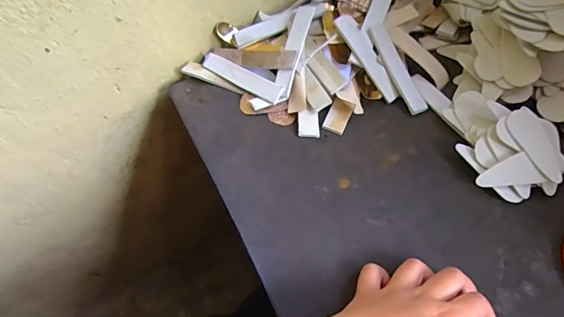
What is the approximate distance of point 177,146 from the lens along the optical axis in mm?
550

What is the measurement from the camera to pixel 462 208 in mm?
349

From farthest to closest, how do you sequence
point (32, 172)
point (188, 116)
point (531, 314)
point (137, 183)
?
point (137, 183) → point (32, 172) → point (188, 116) → point (531, 314)

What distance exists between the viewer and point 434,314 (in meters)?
0.255

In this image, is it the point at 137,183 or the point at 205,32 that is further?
the point at 137,183

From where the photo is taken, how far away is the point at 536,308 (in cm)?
30.7

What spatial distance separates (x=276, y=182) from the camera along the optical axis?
1.187ft

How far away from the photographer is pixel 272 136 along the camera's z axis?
394 mm

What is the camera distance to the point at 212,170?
36.6cm

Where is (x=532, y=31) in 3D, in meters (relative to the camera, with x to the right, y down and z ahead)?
(0.236, -0.120, 0.365)

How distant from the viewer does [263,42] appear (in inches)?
17.32

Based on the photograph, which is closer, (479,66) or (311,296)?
(311,296)

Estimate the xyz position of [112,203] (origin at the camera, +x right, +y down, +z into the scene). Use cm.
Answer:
(-26.1, 7.0, 58.5)

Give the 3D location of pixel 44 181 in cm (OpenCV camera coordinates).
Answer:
(-30.4, 2.9, 48.5)

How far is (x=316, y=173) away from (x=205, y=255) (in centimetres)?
50.3

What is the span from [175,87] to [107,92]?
7.5 cm

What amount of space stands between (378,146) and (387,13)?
16.2 cm

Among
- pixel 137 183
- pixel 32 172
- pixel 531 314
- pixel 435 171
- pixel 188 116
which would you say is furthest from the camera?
pixel 137 183

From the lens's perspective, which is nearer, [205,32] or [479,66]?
[479,66]

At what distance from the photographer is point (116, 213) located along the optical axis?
61.0cm

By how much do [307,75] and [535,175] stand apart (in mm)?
232

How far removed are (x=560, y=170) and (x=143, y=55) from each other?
1.389 ft

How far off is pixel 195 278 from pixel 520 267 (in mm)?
625
